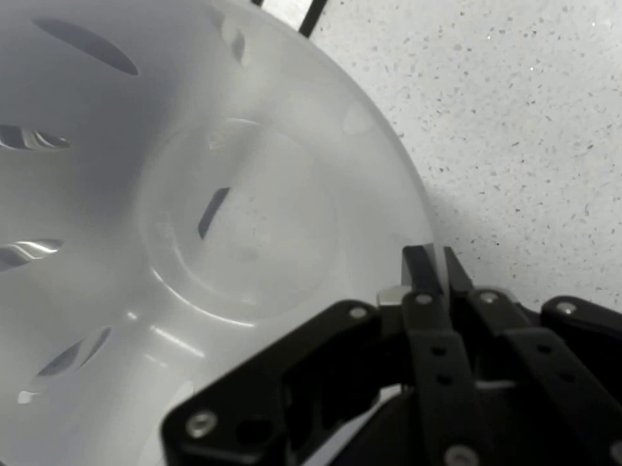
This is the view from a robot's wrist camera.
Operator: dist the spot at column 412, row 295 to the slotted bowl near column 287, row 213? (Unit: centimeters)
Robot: 12.1 cm
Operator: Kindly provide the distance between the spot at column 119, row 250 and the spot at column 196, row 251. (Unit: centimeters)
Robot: 3.6 cm
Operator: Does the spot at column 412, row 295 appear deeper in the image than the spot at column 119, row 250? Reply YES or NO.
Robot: NO
